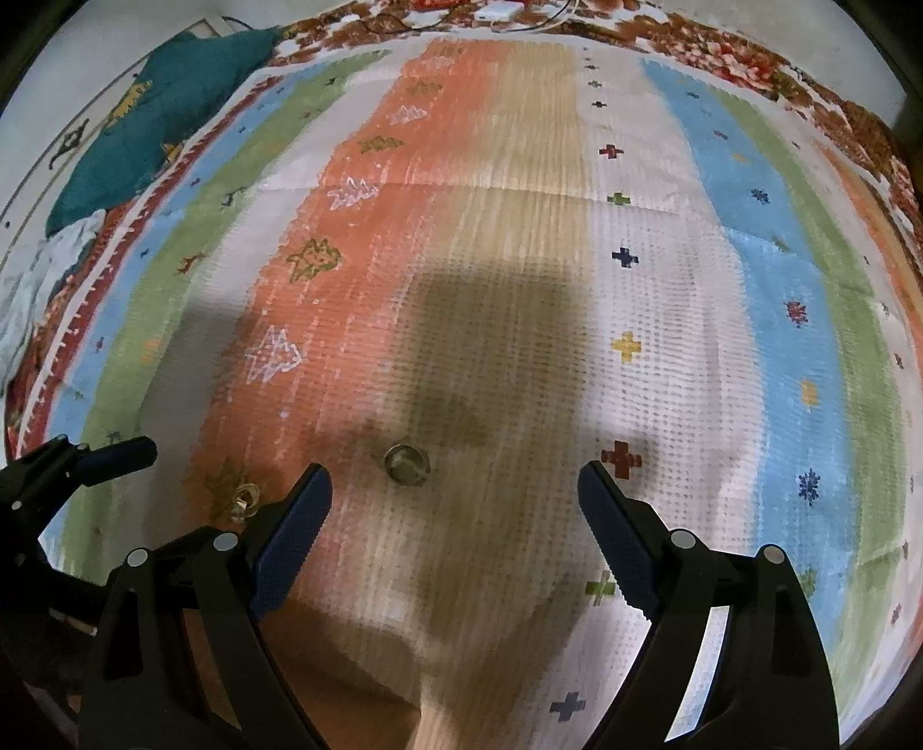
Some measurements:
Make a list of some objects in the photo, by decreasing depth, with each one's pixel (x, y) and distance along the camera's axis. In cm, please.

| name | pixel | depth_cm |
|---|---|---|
| metal ring | [246, 497] | 15.6 |
| metal ring | [407, 465] | 15.6 |

